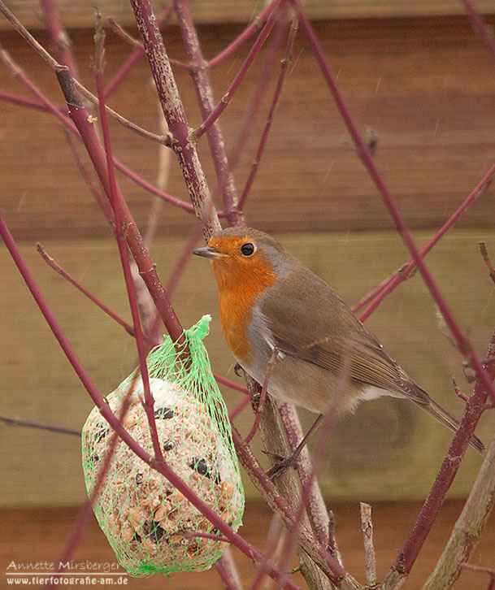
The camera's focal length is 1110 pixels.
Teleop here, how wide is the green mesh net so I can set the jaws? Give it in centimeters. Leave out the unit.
6.1
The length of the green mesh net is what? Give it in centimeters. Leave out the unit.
10.0
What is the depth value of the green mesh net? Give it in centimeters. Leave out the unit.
43.0
